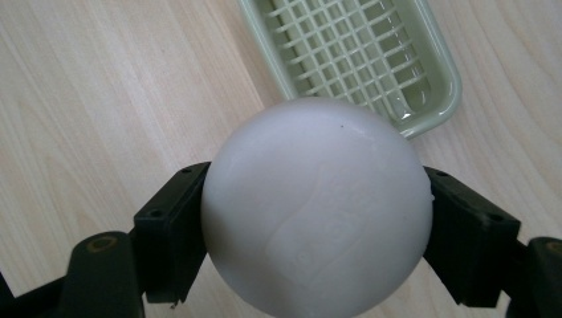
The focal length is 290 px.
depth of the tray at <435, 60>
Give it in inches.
approx. 5.8 inches

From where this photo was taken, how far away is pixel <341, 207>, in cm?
approx. 7.0 centimetres

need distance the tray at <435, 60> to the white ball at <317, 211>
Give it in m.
approx. 0.123 metres

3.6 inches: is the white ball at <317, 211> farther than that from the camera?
no

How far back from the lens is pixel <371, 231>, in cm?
approx. 7.1 centimetres

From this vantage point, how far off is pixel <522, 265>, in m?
approx. 0.062 metres

